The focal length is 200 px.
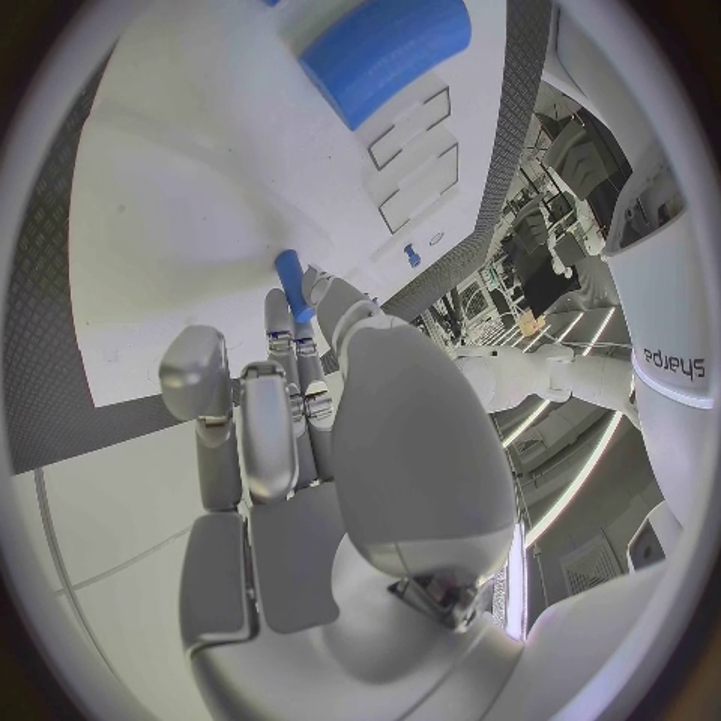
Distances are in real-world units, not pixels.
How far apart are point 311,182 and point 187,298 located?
10.4 cm

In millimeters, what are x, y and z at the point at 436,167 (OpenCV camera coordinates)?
(60, -111, 113)

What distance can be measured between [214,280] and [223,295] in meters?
0.018

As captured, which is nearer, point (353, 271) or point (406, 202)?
point (406, 202)

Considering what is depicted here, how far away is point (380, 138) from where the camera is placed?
9.1 cm

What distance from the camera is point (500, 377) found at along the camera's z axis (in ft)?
1.096

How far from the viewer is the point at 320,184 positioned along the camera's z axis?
103mm

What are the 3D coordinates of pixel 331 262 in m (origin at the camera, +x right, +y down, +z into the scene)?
(-0.020, -0.072, 0.177)

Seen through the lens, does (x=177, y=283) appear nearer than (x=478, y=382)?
Yes

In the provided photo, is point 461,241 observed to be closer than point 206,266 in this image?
No

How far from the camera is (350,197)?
0.123 meters

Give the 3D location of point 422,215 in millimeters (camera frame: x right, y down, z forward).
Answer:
(70, -116, 177)

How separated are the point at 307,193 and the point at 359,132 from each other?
42mm

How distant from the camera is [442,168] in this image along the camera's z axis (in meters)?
0.117

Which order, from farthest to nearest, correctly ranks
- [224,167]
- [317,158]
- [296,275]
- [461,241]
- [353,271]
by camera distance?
[461,241]
[353,271]
[296,275]
[317,158]
[224,167]

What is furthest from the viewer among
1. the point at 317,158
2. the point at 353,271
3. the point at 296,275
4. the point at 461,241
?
the point at 461,241

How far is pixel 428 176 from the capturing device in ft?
0.389

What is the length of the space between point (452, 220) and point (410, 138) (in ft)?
0.525

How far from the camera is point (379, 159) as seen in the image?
98mm

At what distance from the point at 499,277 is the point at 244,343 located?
125.02 inches

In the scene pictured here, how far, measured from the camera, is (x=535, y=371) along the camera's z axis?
13.74 inches

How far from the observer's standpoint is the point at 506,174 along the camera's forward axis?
0.176 meters
